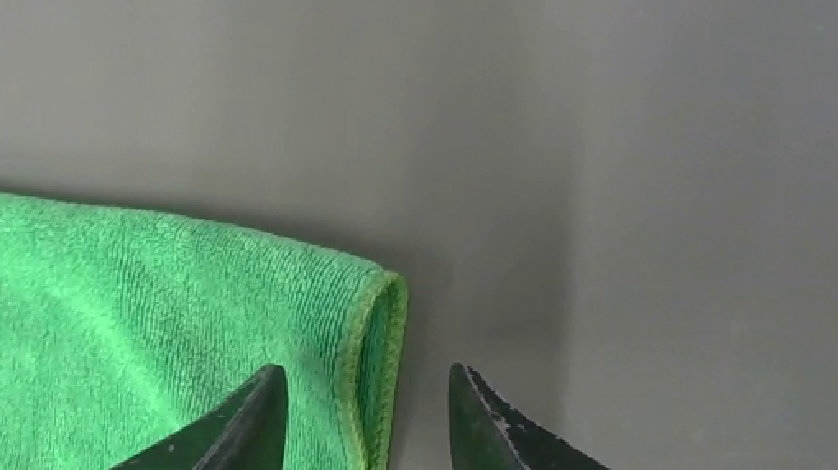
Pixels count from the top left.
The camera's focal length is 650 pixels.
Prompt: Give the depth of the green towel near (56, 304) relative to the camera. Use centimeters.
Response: 18.8 cm

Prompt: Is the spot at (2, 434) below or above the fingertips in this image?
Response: below

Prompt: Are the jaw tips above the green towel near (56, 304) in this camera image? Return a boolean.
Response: false

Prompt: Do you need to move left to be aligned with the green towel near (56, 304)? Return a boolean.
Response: true

